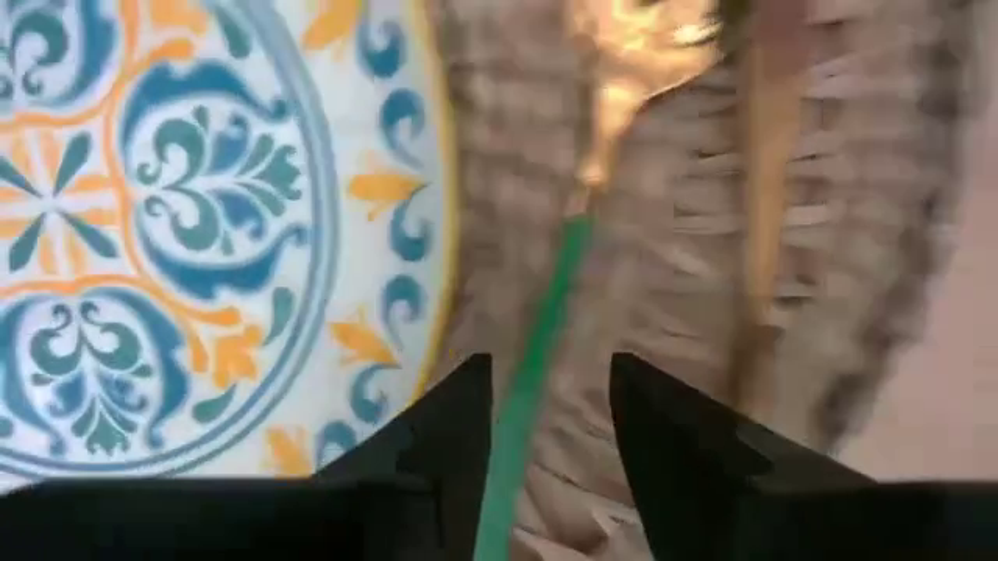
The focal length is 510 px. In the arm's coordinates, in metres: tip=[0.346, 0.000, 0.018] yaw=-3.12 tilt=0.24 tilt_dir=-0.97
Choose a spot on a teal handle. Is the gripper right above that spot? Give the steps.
Teal handle: at (518, 413)
Going straight down, the gripper lands at: (556, 340)
Offset right in the picture: about -0.009 m
Offset up in the picture: about -0.021 m
Picture right, in the arm's axes = (cos(yaw), sin(yaw)) = (cos(-3.12), sin(-3.12)) = (-1.000, -0.022)
Picture up, in the arm's axes = (-sin(yaw), cos(yaw)) = (0.022, -1.000)
Move = offset right * picture right + offset up * picture up = -0.009 * (-1.000, -0.022) + (-0.021) * (0.022, -1.000) = (0.009, 0.021) m
Target = tip + move = (0.346, 0.000) + (0.009, 0.021) = (0.355, 0.021) m
Length of the move = sqrt(0.009^2 + 0.021^2) = 0.023 m
Lined up (within 0.02 m)? 0.023 >= 0.02, so no
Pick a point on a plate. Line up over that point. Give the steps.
Plate: at (158, 359)
Going straight down, the gripper lands at: (556, 340)
Offset right in the picture: about -0.104 m
Offset up in the picture: about -0.006 m
Picture right, in the arm's axes = (cos(yaw), sin(yaw)) = (cos(-3.12), sin(-3.12)) = (-1.000, -0.022)
Picture up, in the arm's axes = (-sin(yaw), cos(yaw)) = (0.022, -1.000)
Move = offset right * picture right + offset up * picture up = -0.104 * (-1.000, -0.022) + (-0.006) * (0.022, -1.000) = (0.104, 0.008) m
Target = tip + move = (0.346, 0.000) + (0.104, 0.008) = (0.450, 0.008) m
Length of the move = sqrt(0.104^2 + 0.008^2) = 0.104 m
Lined up before the move (within 0.02 m)? 0.104 >= 0.02, so no
